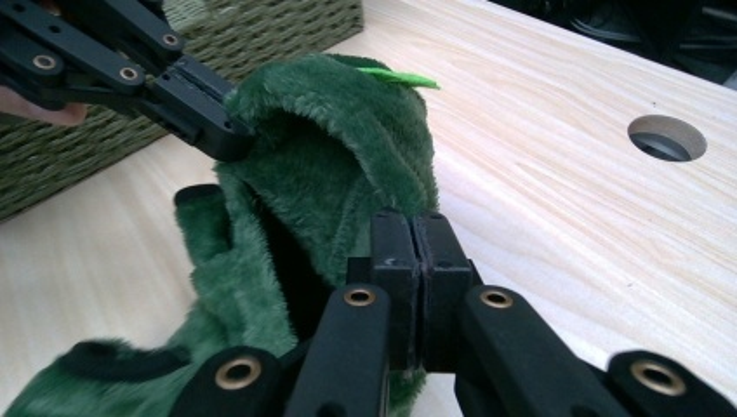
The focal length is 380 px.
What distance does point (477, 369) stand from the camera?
2.61 inches

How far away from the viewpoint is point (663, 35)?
1.205 metres

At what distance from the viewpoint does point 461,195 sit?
0.855 ft

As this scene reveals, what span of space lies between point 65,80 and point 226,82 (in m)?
0.054

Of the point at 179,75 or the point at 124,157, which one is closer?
the point at 179,75

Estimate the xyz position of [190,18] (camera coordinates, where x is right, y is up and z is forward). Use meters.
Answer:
(-0.140, 0.149, 0.295)

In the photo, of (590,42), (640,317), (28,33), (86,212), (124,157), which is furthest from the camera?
(590,42)

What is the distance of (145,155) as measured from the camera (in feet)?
1.042

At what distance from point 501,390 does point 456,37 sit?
0.387 metres

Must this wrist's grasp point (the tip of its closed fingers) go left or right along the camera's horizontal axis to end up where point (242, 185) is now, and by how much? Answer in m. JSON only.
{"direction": "left", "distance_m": 0.061}

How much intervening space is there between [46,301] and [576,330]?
1.059 feet

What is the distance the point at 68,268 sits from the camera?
25.6 centimetres

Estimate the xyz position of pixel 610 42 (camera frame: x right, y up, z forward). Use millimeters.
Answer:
(943, 643, 1453)

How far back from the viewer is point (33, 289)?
25.0cm

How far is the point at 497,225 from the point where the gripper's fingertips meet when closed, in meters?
0.152

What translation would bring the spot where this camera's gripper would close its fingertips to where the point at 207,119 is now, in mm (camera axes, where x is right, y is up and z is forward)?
(-69, 40, 30)

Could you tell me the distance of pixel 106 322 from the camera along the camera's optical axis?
0.229 metres

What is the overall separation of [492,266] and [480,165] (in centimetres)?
8.2

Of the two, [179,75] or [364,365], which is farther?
[179,75]

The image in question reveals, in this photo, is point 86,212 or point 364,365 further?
point 86,212

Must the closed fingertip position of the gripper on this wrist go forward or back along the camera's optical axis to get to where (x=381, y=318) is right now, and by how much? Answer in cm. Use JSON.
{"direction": "back", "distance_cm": 4.8}

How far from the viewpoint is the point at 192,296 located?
0.767ft

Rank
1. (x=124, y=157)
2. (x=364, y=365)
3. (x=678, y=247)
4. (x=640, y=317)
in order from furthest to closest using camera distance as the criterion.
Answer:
(x=124, y=157), (x=678, y=247), (x=640, y=317), (x=364, y=365)

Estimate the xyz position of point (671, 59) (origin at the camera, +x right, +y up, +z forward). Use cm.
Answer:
(97.4, 47.6, 120.2)

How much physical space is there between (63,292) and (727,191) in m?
0.436

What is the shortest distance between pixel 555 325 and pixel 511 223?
6.8cm

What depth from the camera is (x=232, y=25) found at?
312mm
